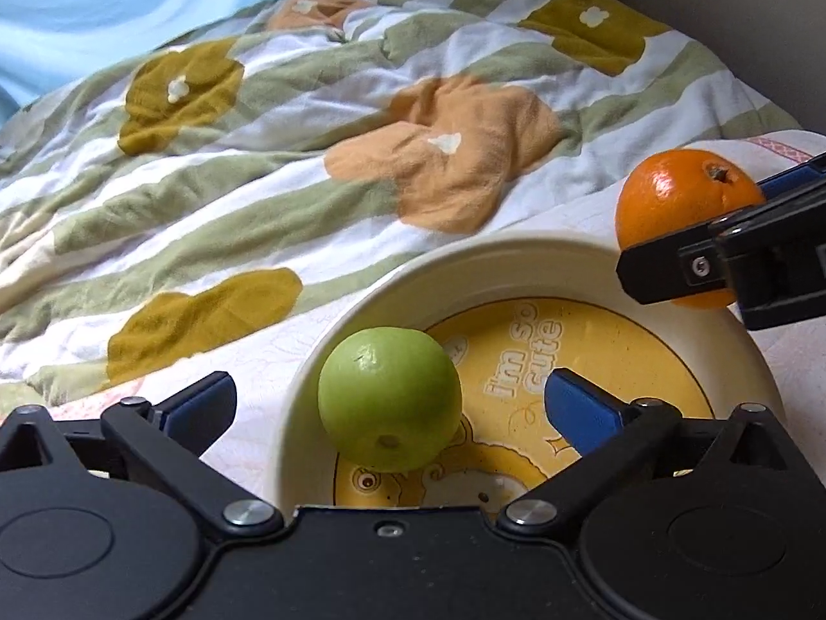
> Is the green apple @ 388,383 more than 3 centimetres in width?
Yes
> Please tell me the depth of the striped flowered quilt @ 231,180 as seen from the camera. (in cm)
Approximately 59.8 centimetres
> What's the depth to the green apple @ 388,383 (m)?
Approximately 0.149 metres
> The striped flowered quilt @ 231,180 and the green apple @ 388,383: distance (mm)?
Approximately 517 millimetres
